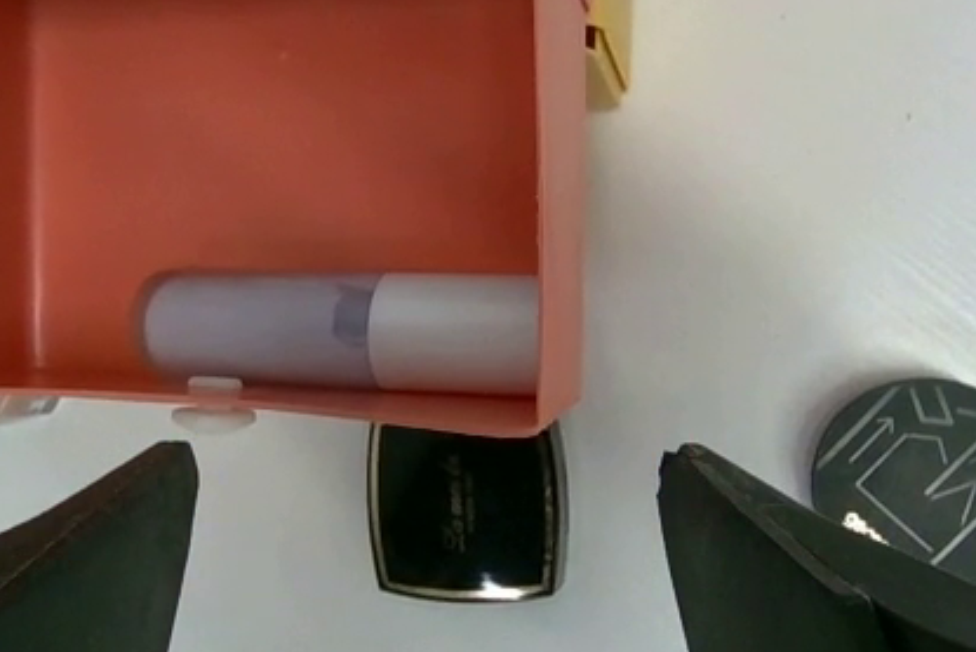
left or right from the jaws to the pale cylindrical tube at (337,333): Left.
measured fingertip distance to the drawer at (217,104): 16.8 centimetres.
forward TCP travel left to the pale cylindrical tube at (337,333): 7.2 centimetres.
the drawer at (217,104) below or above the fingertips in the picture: Above.
